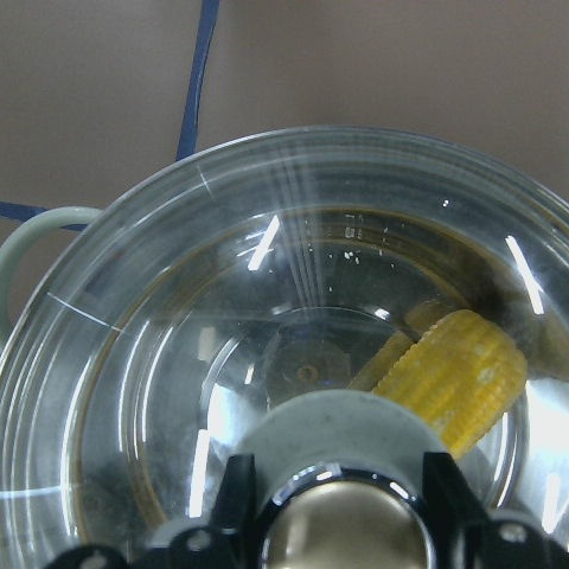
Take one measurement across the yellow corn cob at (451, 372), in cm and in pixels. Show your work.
Actual size ≈ 4.9 cm
Opposite edges: (416, 343), (502, 415)
Size in the image = sqrt((502 - 416)^2 + (415 - 343)^2) = 112 px
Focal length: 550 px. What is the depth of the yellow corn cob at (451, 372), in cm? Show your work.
Distance = focal length * actual size / size in the image = 550 * 4.9 / 112 = 24.1 cm
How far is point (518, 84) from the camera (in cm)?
33.7
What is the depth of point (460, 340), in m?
0.244
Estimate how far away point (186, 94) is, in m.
0.331
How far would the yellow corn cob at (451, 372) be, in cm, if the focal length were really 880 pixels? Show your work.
Distance = focal length * actual size / size in the image = 880 * 4.9 / 112 = 38.5 cm
